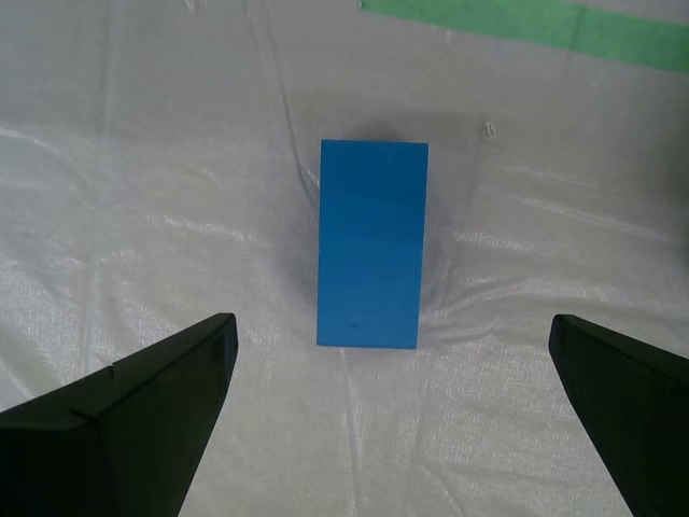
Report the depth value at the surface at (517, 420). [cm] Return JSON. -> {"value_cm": 21.2}
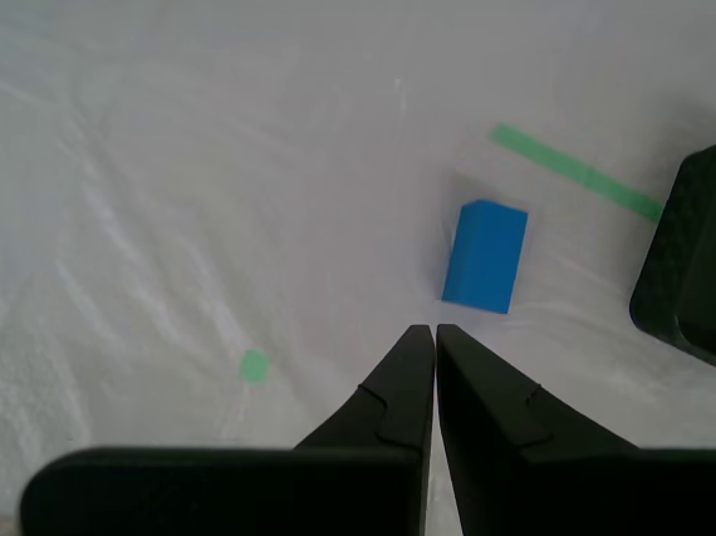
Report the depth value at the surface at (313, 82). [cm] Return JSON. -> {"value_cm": 38.2}
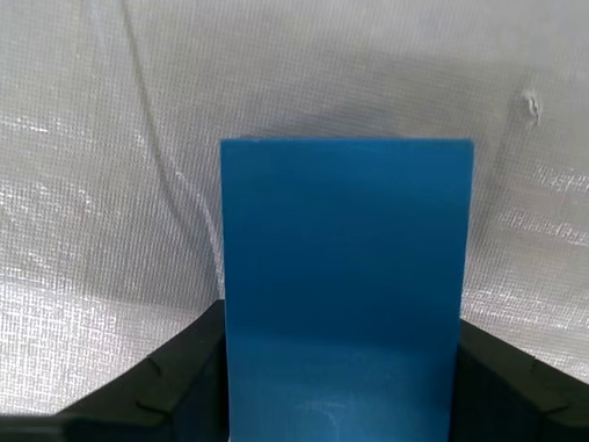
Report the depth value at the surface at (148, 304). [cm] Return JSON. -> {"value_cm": 11.3}
